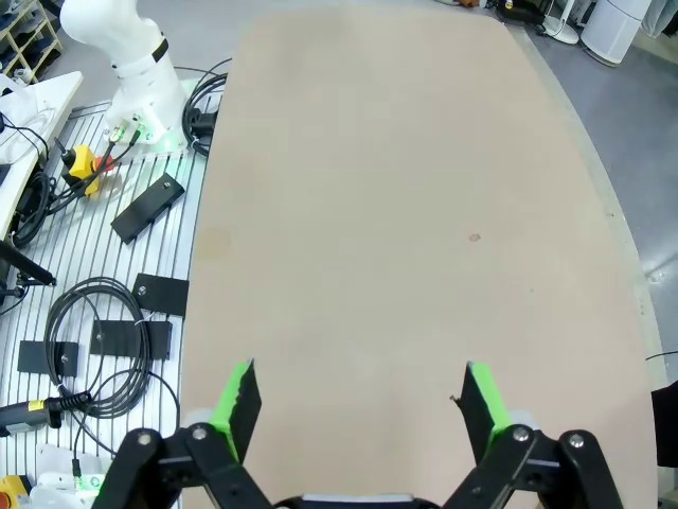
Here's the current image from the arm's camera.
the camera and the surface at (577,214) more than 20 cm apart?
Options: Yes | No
Yes
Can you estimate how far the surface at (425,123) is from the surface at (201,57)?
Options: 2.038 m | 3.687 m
2.038 m
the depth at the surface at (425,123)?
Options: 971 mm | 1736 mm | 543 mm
543 mm
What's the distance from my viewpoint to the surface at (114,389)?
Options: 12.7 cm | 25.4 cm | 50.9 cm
50.9 cm
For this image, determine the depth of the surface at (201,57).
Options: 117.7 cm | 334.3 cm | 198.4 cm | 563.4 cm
198.4 cm
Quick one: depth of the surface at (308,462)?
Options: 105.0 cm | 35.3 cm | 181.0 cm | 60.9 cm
35.3 cm
